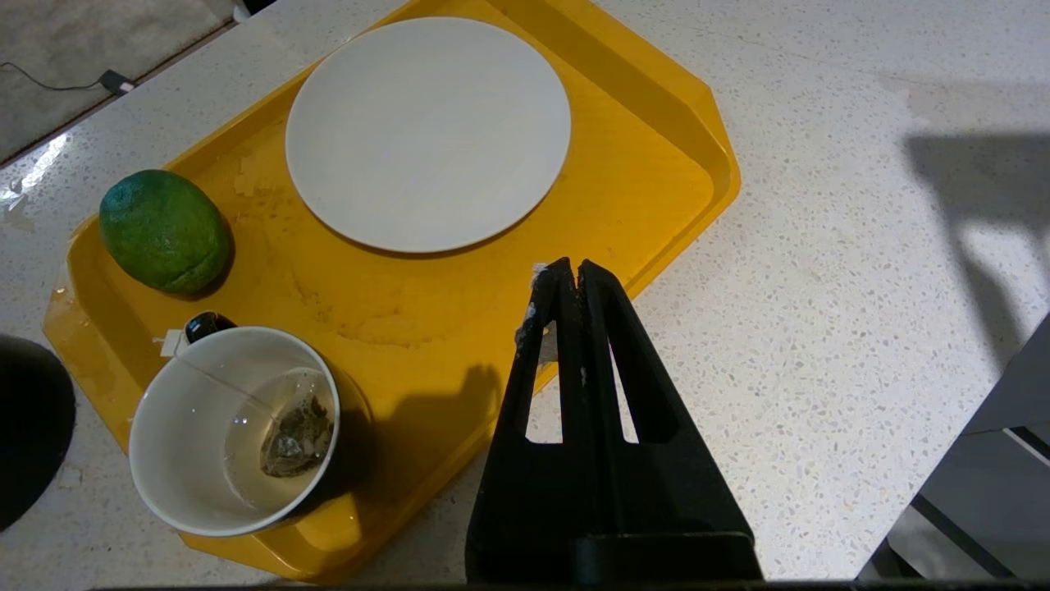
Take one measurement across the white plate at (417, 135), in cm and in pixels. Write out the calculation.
Physical size: about 20.3 cm
Endpoints: (285, 147), (570, 123)
Size in pixels = sqrt((570 - 285)^2 + (147 - 123)^2) = 286 px
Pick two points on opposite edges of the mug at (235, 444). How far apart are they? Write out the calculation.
Physical size: about 9.4 cm
Endpoints: (235, 327), (235, 536)
Size in pixels = 536 - 327 = 209 px
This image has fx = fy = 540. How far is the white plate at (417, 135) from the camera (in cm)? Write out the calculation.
Depth = focal length * physical size / size in pixels = 540 * 20.3 / 286 = 38.3 cm
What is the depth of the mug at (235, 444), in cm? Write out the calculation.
Depth = focal length * physical size / size in pixels = 540 * 9.4 / 209 = 24.3 cm
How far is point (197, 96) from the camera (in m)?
0.420
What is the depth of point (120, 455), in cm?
31.7
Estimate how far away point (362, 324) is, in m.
0.350
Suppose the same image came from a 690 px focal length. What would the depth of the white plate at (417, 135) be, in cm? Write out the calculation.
Depth = focal length * physical size / size in pixels = 690 * 20.3 / 286 = 49.0 cm
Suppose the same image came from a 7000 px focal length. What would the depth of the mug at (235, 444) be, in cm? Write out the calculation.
Depth = focal length * physical size / size in pixels = 7000 * 9.4 / 209 = 314.8 cm
